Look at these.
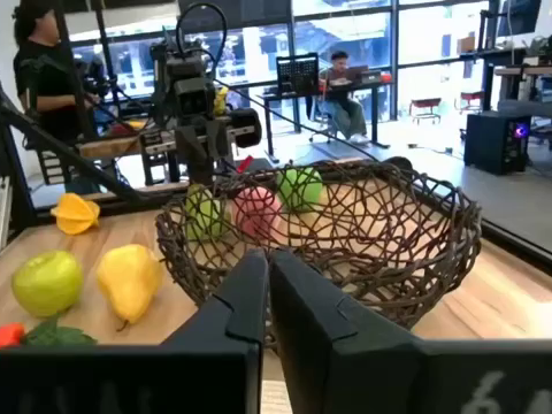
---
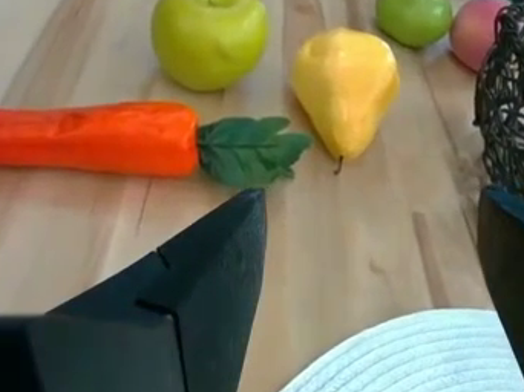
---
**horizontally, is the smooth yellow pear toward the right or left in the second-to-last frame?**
Left.

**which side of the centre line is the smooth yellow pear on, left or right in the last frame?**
Right.

